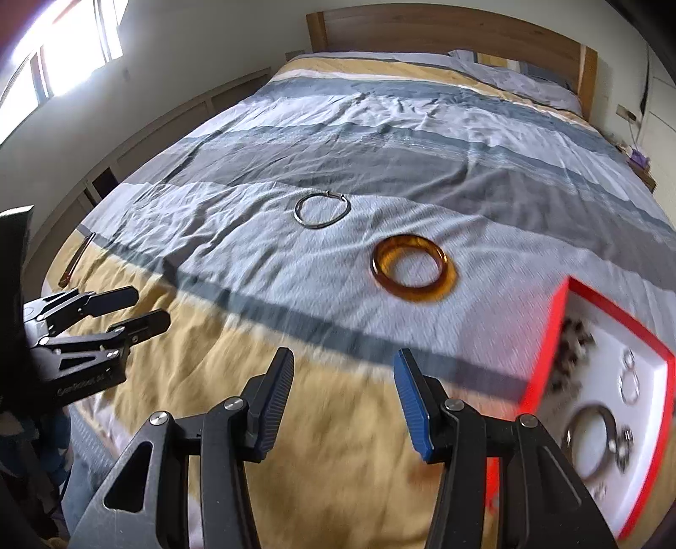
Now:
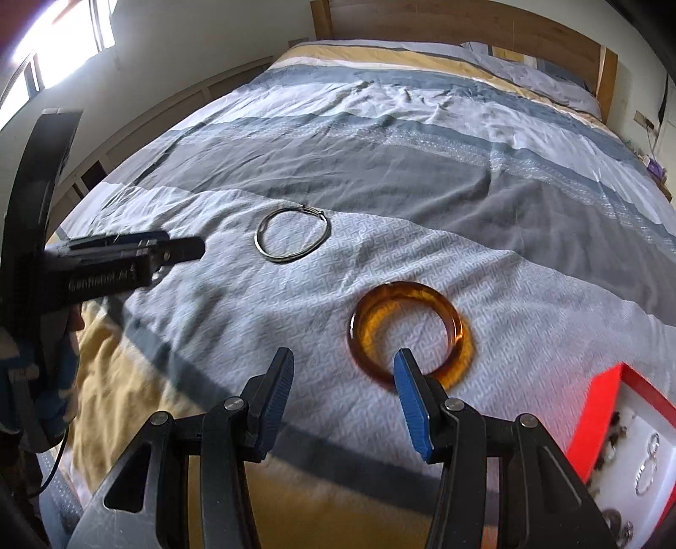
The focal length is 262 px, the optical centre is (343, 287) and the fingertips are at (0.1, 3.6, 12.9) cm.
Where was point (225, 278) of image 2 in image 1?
[275, 239]
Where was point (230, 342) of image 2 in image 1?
[286, 277]
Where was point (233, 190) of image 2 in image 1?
[268, 182]
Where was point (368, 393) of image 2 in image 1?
[387, 301]
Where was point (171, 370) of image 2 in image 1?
[233, 306]
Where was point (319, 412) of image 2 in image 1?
[355, 313]
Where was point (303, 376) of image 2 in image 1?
[342, 294]
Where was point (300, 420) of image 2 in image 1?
[342, 319]
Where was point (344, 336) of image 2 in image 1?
[368, 267]
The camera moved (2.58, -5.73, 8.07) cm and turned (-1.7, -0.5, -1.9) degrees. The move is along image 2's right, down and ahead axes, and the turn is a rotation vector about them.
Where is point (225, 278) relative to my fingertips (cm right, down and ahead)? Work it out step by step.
Match in image 1: (275, 239)
Lens distortion: too large to triangulate
Estimated depth ≈ 20.4 cm
Right of the camera ≈ -10.0 cm
Down from the camera ≈ -0.8 cm
From the fingertips = (right, down, depth) - fingertips = (-10.0, -0.8, 20.4) - (0.1, 3.6, 12.9) = (-10.1, -4.4, 7.5) cm
Is that point where the fingertips would close? no
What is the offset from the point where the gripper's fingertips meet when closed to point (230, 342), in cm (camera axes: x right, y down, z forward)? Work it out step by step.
Match in image 1: (286, 277)
Lens distortion: small
With the camera's turn undone = (286, 277) rotated by (1.7, 0.5, 1.9) degrees = (289, 267)
Disparity in y = 267 - 342 = -75 px
Pixels from centre = 267 - 287 = -20 px
Depth = (focal length × move down - pixels from centre × move ahead) / disparity = (262 × (-5.73) - (-20) × 8.07) / (-75) = (-1501.26 - (-161.4)) / (-75) = -1339.86 / (-75) = 17.9 cm
Right of the camera ≈ -8.5 cm
Down from the camera ≈ 4.1 cm
From the fingertips = (right, down, depth) - fingertips = (-8.5, 4.1, 17.9) - (0.1, 3.6, 12.9) = (-8.6, 0.5, 5.0) cm
Is that point where the fingertips would close? no
